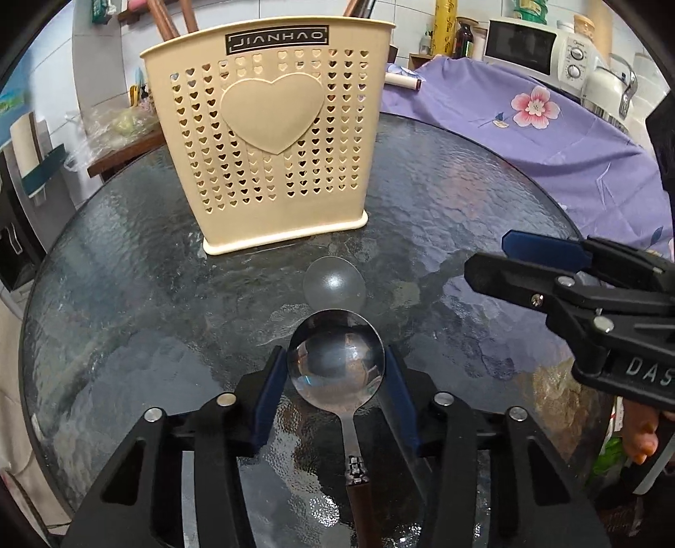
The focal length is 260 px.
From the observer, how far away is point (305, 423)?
113 mm

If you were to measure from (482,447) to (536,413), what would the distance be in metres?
0.089

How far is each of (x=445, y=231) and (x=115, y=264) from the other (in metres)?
0.308

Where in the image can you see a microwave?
[531, 50]

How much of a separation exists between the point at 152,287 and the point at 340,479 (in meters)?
0.180

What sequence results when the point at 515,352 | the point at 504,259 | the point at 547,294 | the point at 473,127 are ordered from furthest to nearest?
the point at 473,127 → the point at 515,352 → the point at 504,259 → the point at 547,294

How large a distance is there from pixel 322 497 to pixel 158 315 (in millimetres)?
151

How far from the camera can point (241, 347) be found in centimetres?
13.7

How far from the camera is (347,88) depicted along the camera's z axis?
0.385 feet

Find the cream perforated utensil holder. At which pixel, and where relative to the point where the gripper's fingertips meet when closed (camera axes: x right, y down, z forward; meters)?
(270, 139), offset (-0.038, -0.118, -0.001)

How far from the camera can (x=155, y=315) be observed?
0.148 meters

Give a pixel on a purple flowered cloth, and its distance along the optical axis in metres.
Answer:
[527, 126], 0.474 metres

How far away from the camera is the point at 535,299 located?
74mm

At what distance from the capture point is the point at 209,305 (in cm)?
15.5

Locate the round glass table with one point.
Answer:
(464, 189)

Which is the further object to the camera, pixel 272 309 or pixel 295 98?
pixel 272 309

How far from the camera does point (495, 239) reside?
0.688 ft

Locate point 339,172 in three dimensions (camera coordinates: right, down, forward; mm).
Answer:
(2, -75, 162)

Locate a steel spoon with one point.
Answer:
(336, 366)

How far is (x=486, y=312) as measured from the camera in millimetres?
156

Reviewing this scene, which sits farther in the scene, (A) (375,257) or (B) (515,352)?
(A) (375,257)

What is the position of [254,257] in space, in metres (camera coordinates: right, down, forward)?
(-0.060, -0.019, 0.183)
